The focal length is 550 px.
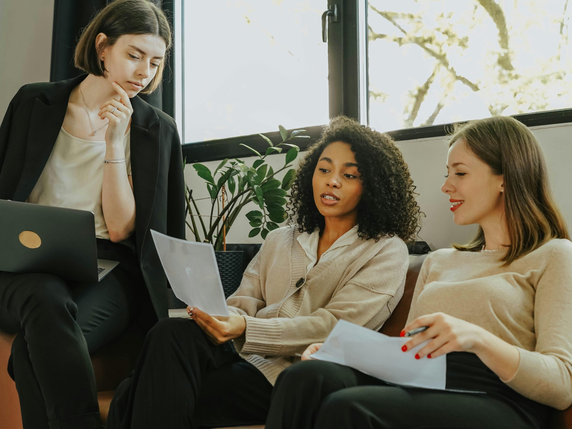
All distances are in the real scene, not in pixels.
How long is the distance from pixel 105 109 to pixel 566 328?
1285 millimetres

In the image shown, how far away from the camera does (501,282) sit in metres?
1.12

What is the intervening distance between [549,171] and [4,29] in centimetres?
256

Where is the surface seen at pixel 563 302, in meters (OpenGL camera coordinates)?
(0.51, -0.16, -1.02)

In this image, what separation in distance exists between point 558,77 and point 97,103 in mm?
1441

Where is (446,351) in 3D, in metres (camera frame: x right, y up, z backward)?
(0.26, -0.22, -0.90)

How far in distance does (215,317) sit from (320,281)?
32cm

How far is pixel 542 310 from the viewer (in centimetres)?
103

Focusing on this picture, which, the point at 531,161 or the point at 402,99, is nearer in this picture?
the point at 531,161

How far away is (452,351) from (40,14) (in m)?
2.73

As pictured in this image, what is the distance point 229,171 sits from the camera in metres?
1.98

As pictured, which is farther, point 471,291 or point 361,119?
point 361,119

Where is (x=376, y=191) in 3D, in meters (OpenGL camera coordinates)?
(0.25, 0.06, -1.50)

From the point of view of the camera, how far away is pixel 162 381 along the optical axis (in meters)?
1.10

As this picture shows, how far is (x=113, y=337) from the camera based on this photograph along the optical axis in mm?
1507

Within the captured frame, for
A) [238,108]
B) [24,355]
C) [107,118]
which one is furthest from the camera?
[238,108]

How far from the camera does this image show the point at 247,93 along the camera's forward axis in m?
2.60

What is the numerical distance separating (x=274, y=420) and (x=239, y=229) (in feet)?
4.80

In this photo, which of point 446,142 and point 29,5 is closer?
point 446,142

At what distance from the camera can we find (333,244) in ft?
4.96

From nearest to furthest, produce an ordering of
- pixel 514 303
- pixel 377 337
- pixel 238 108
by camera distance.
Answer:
pixel 377 337
pixel 514 303
pixel 238 108

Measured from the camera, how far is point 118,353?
63.3 inches

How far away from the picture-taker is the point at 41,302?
4.20ft
